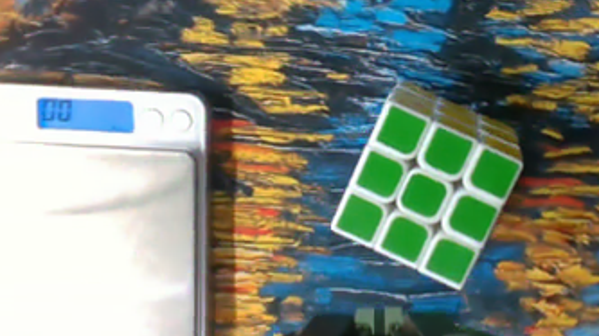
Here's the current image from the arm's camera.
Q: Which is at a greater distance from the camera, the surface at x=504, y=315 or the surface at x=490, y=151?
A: The surface at x=504, y=315 is more distant.
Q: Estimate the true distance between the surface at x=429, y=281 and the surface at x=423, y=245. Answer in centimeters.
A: roughly 6.2 cm
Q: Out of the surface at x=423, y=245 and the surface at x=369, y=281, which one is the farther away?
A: It would be the surface at x=369, y=281.
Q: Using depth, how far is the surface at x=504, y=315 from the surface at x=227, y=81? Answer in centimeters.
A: They're about 16.0 cm apart.
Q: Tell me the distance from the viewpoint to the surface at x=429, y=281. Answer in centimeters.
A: That's 35.9 cm.
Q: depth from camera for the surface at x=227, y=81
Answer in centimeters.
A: I'd say 35.9 cm.
